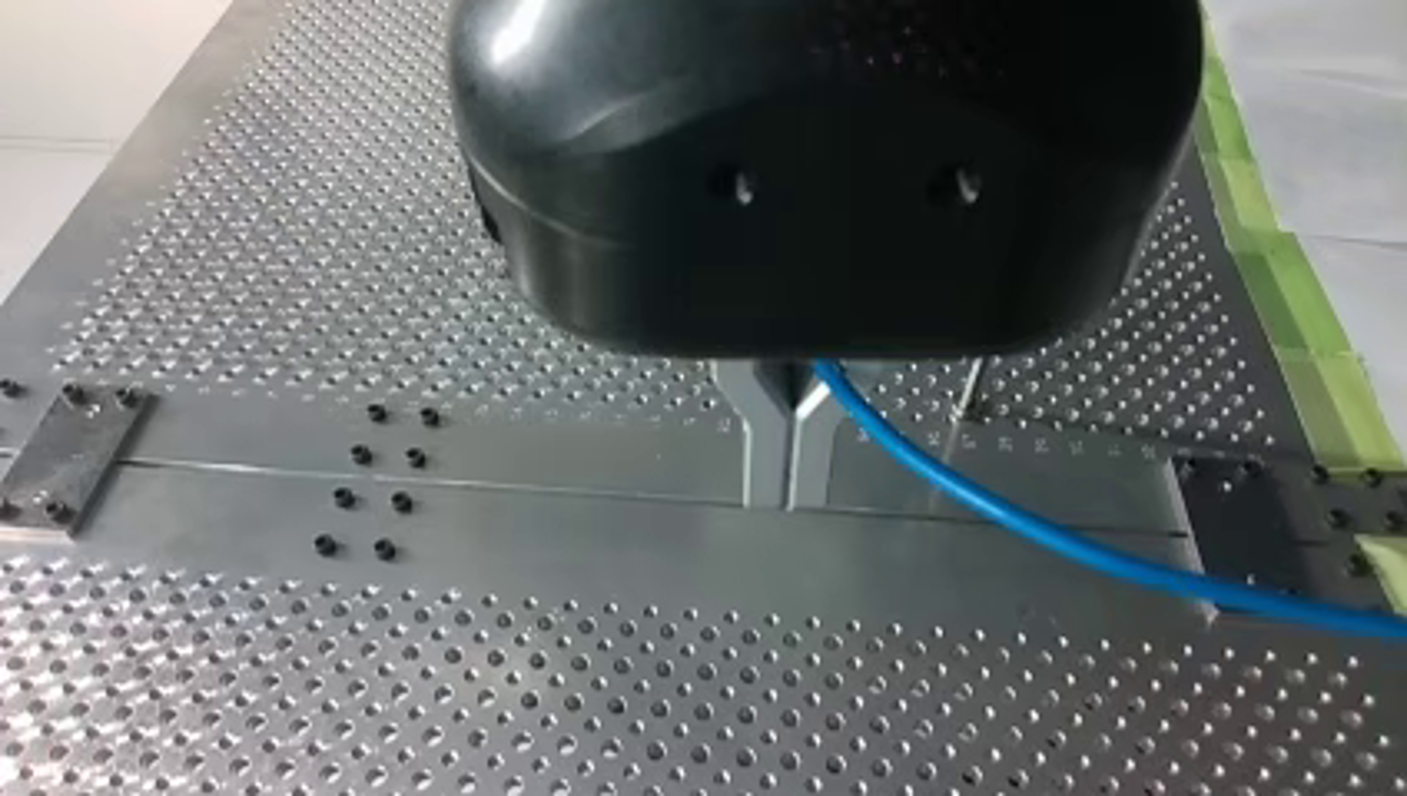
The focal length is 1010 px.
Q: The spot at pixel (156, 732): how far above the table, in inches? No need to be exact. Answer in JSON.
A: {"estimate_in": 0}
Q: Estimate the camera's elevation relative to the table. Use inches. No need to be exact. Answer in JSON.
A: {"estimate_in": 17}
